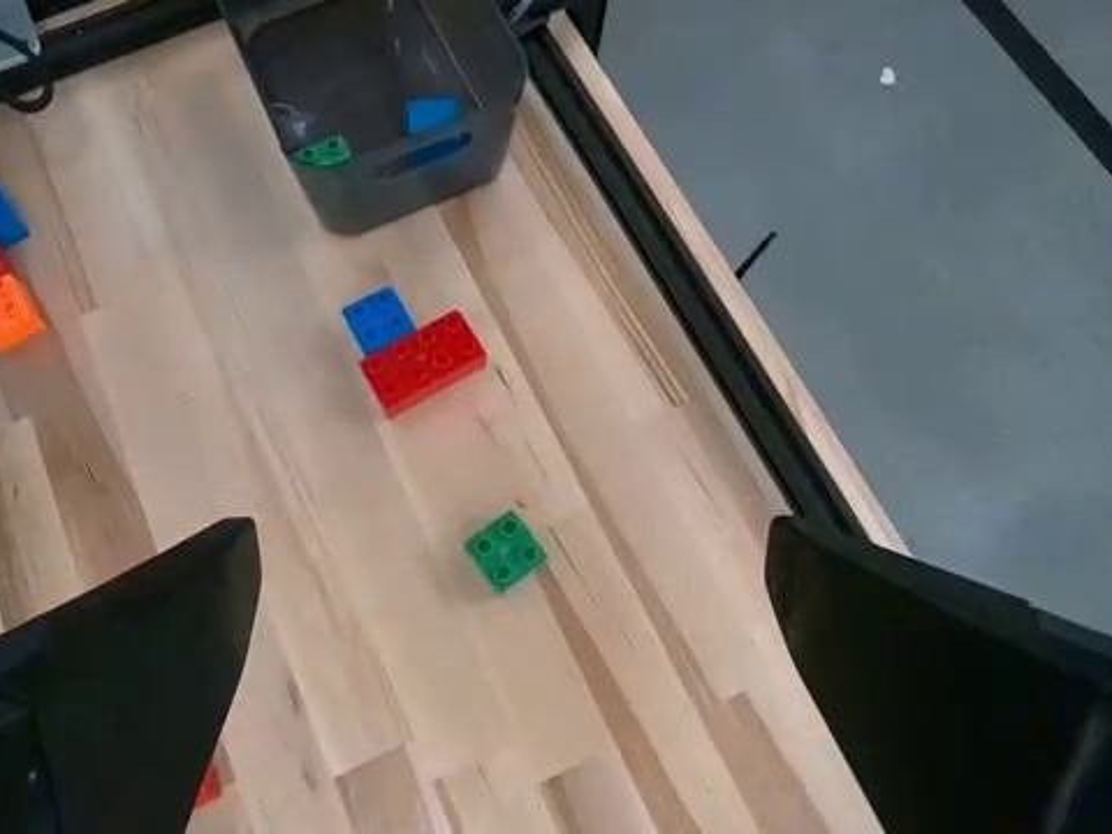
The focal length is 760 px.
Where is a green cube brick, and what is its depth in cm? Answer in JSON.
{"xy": [503, 550], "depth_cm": 38.3}
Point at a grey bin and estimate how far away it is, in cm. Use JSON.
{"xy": [390, 105], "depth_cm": 48.3}
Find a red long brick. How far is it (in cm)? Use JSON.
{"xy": [425, 362], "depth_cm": 41.4}
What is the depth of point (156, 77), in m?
0.498
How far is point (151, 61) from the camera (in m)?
0.502
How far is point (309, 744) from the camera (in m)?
0.375
